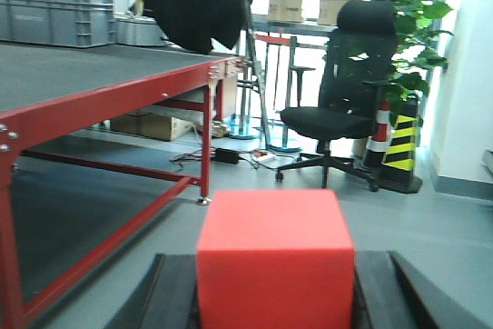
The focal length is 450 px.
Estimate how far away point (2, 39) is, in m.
2.41
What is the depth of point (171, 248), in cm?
202.6
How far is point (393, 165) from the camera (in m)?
2.93
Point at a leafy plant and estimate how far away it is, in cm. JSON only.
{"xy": [419, 6], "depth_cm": 307.2}
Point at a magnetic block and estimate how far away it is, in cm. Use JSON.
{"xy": [275, 259], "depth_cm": 9.8}
